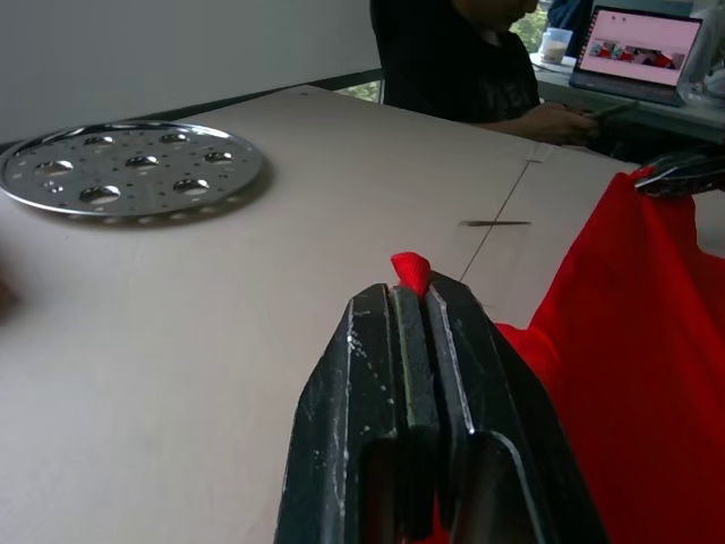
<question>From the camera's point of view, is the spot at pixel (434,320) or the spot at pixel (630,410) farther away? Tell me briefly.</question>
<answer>Farther: the spot at pixel (630,410)</answer>
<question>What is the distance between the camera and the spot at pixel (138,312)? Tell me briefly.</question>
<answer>About 9.5 in from the camera.</answer>
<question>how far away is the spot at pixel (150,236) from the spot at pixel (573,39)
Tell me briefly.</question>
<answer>roughly 57.8 in</answer>
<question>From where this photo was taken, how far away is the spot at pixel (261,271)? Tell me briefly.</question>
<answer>About 11.2 in.</answer>
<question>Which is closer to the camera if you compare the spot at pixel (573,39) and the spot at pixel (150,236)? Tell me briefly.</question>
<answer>the spot at pixel (150,236)</answer>
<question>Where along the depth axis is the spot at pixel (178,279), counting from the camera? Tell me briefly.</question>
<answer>10.5 in or so.</answer>
